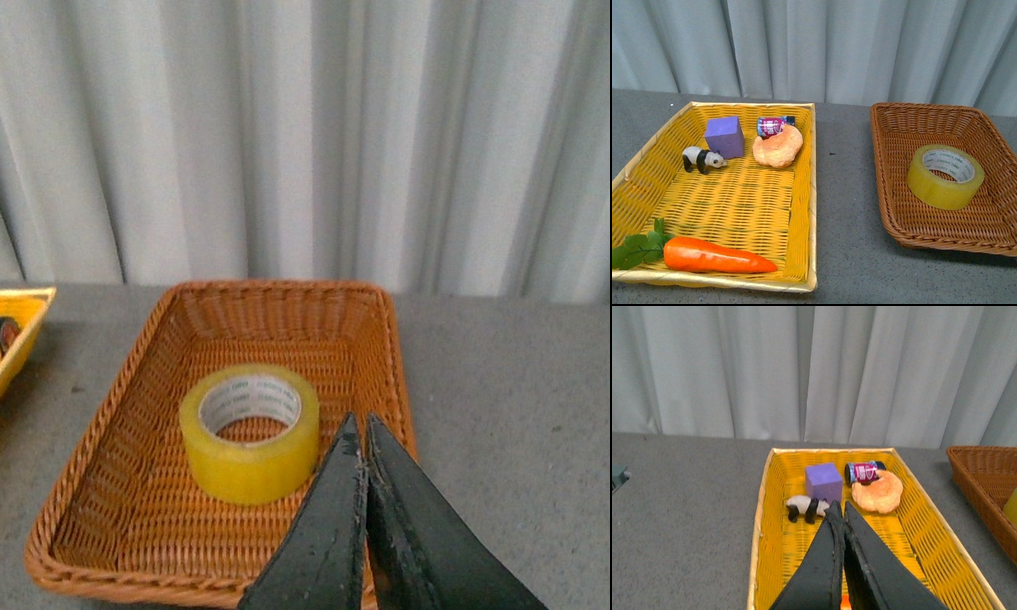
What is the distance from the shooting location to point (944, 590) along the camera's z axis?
34.6 cm

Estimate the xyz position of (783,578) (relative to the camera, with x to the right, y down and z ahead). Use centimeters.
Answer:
(-4.4, 16.6, 35.9)

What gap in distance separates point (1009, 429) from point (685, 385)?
0.854 metres

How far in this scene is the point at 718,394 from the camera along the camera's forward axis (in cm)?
63.9

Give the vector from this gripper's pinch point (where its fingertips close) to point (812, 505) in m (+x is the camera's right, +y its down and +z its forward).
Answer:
(-0.012, 0.056, 0.334)

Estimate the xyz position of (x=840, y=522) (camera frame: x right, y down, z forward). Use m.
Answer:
(0.009, 0.020, 0.083)

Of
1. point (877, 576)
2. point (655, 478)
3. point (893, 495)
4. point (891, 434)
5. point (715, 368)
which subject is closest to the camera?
point (877, 576)

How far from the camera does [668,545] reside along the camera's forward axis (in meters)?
0.404

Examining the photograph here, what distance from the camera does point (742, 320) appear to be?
55.6 centimetres

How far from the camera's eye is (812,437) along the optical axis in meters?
0.702

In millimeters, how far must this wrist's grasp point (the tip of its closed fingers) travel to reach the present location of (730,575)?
331

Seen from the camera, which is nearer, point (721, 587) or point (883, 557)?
point (883, 557)

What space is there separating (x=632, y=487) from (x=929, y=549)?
1.884 ft

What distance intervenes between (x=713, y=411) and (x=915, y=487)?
20.73 inches

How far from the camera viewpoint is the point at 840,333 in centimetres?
55.5

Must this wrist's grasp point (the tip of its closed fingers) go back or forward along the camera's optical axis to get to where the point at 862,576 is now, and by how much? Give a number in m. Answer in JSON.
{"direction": "back", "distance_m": 0.032}

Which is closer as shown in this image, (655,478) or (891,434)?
(655,478)

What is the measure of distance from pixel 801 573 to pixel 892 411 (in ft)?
2.173

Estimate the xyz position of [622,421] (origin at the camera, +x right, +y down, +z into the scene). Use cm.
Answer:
(-52.8, -11.1, 69.0)

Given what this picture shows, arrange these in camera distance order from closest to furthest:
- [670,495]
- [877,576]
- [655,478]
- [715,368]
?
[877,576] < [670,495] < [655,478] < [715,368]

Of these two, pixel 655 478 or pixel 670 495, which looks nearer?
pixel 670 495

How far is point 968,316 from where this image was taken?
545mm

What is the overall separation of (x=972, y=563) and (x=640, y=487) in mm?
599

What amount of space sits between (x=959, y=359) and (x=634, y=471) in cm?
79.4

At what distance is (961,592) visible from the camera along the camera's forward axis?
323mm

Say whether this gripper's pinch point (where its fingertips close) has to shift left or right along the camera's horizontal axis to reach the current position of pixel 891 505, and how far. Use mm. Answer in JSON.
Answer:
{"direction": "right", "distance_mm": 128}

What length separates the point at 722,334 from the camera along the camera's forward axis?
58.0 cm
